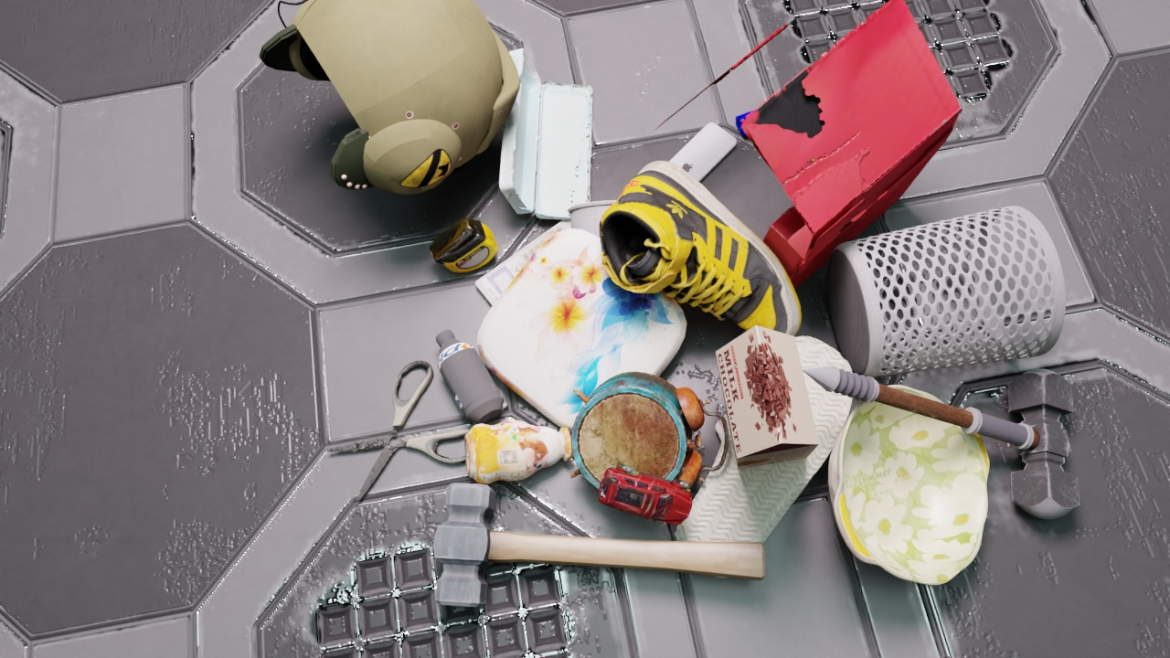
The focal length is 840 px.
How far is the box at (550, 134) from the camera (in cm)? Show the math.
Opposite edges: (526, 52), (515, 212)
Physical size parallel to the image plane ≈ 19.1 cm
Apparent size = √((526 - 515)² + (212 - 52)²) = 160 px
Depth = focal length × physical size / apparent size = 840 × 19.1 / 160 = 100.3 cm
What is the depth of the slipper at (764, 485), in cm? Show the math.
Opposite edges: (833, 347), (708, 542)
Physical size parallel to the image plane ≈ 23.9 cm
Apparent size = √((833 - 708)² + (542 - 347)²) = 232 px
Depth = focal length × physical size / apparent size = 840 × 23.9 / 232 = 86.5 cm
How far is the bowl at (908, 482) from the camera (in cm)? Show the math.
Opposite edges: (911, 411), (911, 582)
Physical size parallel to the image plane ≈ 16.7 cm
Apparent size = 582 - 411 = 171 px
Depth = focal length × physical size / apparent size = 840 × 16.7 / 171 = 82.0 cm
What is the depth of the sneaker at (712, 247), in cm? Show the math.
Opposite edges: (628, 182), (793, 334)
Physical size parallel to the image plane ≈ 22.9 cm
Apparent size = √((793 - 628)² + (334 - 182)²) = 224 px
Depth = focal length × physical size / apparent size = 840 × 22.9 / 224 = 85.9 cm
